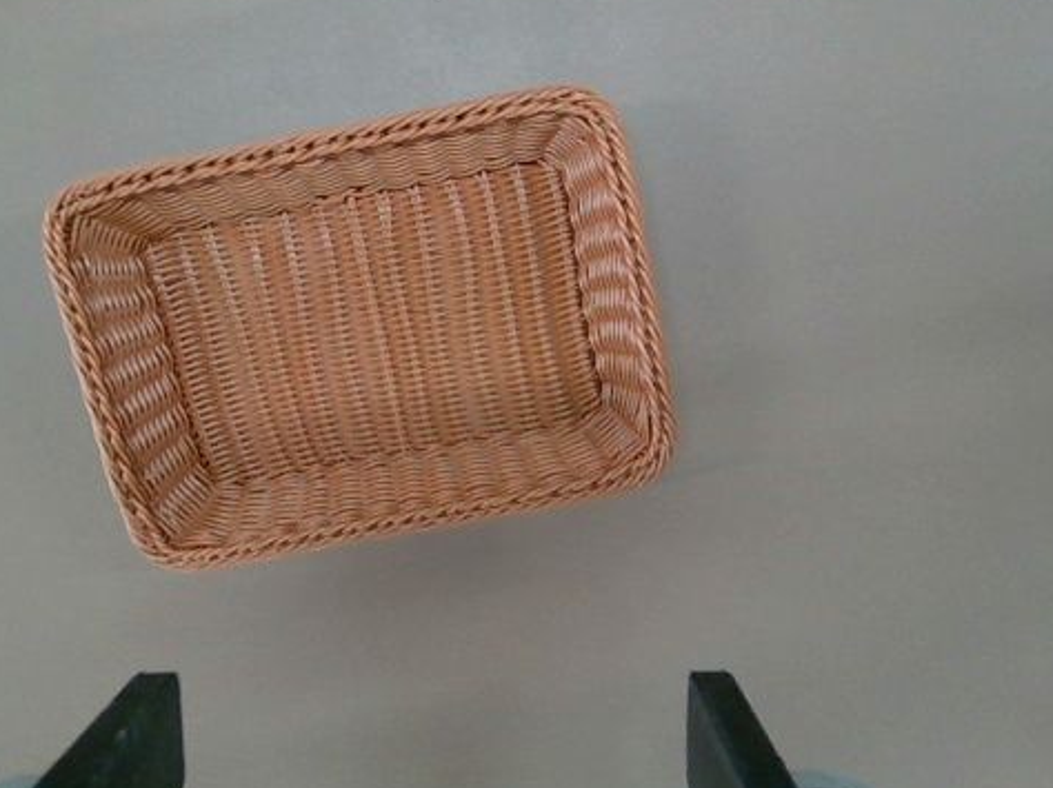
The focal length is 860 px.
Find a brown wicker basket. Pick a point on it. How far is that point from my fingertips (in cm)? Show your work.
Where the fingertips would meet: at (437, 692), depth ≈ 16.4 cm
Brown wicker basket: at (383, 325), depth ≈ 56.0 cm
Ahead = object depth - fingertip depth = 56.0 - 16.4 = 39.6 cm
Right of the fingertips ≈ -6.0 cm
Down from the fingertips ≈ -8.9 cm
Total distance = √(ahead² + right² + down²) = √(39.6² + (-6.0)² + (-8.9)²) = 41.0 cm
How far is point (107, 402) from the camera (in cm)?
51.0
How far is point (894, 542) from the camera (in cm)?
59.5
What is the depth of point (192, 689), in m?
0.603
